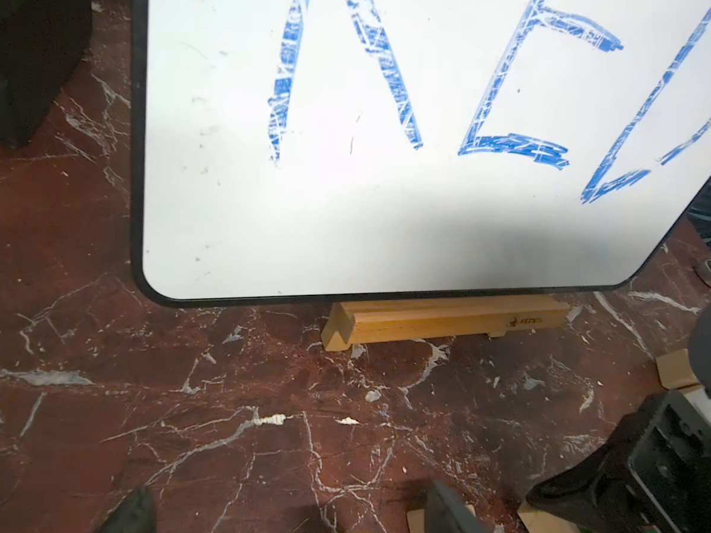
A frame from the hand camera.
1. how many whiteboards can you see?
just one
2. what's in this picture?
a whiteboard with blue marker strokes on it, propped by a wooden piece on a reddish-brown marbled surface, with some dark gripper parts near the edge.
3. Is the wooden stand located at (441,319) nearer to the camera than the surface at (482,446), or the other way round? Use a full sentence.
Between the surface at (482,446) and the wooden stand located at (441,319), the one that comes first in depth is the wooden stand located at (441,319).
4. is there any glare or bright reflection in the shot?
yes, a bright patch on the white surface
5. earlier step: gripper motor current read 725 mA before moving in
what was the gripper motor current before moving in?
it was 725 mA.
